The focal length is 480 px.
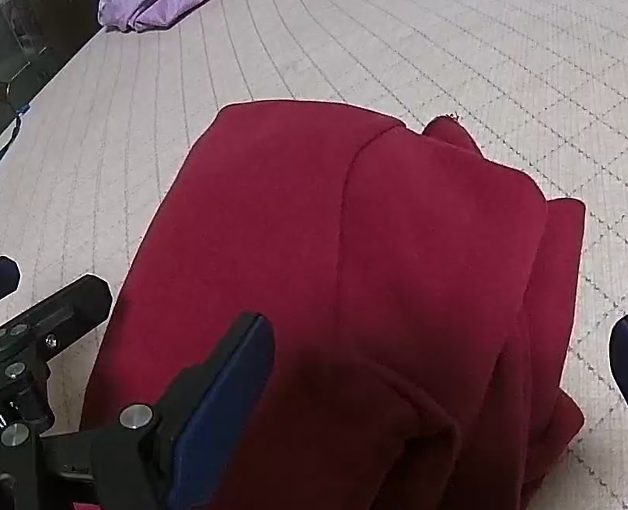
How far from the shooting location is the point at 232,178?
22.5 cm

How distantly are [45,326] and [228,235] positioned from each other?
0.298 ft

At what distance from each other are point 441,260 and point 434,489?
0.270ft

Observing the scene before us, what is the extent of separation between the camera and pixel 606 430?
162 mm

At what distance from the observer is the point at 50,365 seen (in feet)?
0.95

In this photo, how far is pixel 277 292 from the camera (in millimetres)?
187

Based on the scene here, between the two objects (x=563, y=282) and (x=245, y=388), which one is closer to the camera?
(x=245, y=388)

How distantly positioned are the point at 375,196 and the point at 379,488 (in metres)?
0.11

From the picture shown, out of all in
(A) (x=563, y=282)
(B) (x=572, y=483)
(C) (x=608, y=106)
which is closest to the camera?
(B) (x=572, y=483)

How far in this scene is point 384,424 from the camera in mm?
140

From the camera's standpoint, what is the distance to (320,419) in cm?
15.1

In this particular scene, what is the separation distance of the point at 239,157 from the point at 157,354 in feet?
0.34

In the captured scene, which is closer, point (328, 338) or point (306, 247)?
point (328, 338)

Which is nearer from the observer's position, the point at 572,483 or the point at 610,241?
the point at 572,483

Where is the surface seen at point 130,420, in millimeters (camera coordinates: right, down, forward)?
(-35, 30, 79)

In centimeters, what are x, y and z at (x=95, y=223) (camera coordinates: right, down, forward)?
(-18.6, -1.9, 37.3)

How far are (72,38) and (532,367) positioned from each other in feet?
4.11

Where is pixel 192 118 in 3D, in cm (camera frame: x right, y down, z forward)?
(-11.9, -12.3, 42.9)

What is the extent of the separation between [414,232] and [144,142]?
338 mm

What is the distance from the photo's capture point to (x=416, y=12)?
17.23 inches

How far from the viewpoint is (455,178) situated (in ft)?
0.63

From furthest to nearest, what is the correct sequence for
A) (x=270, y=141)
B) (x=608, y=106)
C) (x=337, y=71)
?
(x=337, y=71) > (x=608, y=106) > (x=270, y=141)

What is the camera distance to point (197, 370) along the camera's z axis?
0.313 ft
